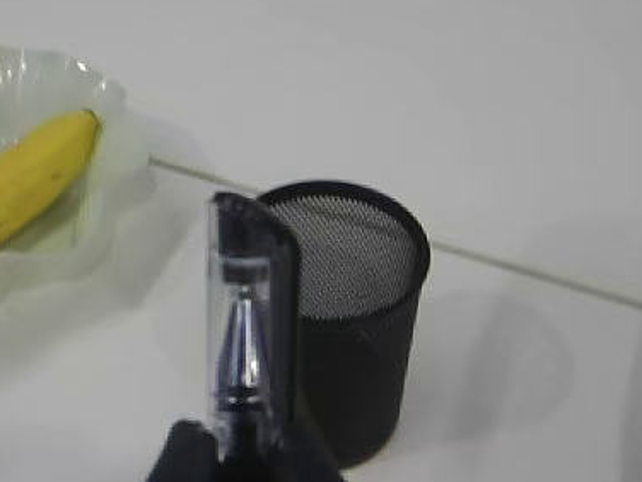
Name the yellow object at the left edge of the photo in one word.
Banana

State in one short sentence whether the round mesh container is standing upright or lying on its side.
The mesh container is standing upright.

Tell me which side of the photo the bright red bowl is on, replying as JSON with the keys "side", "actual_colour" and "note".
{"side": "left", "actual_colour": "translucent white", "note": "The bowl is not red."}

Let me know the depth of the pen @ (248, 330). Give it in cm.
The depth is 11.1 cm.

